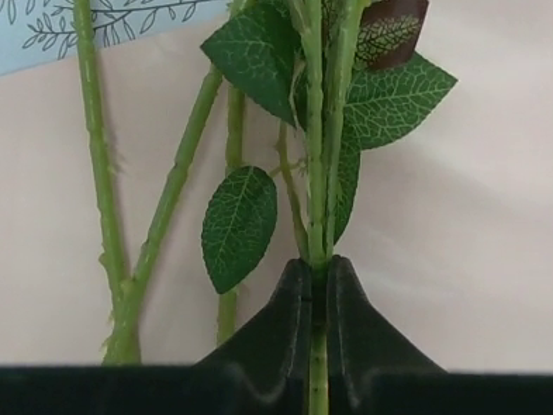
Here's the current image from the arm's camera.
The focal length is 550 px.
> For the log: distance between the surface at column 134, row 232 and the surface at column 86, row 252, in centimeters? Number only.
1.6
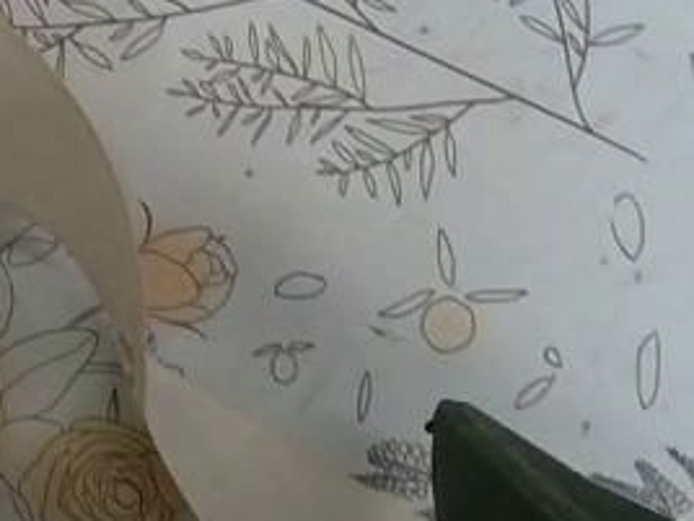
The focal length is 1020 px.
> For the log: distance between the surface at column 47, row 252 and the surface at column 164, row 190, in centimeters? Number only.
2.2
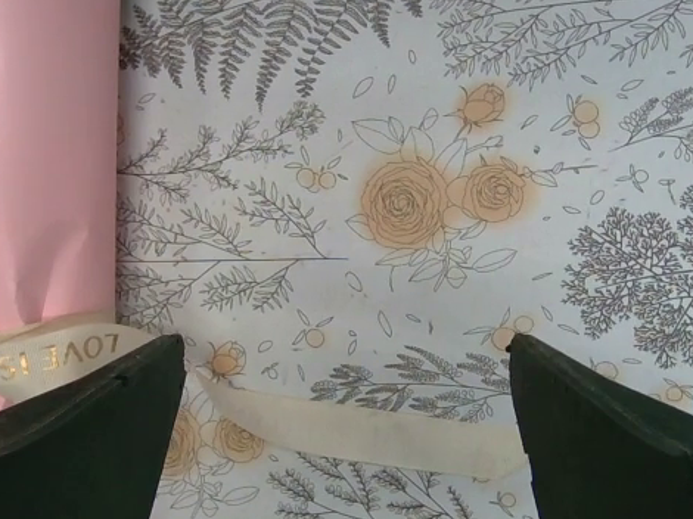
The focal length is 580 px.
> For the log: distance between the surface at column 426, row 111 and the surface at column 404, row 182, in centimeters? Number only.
3.4
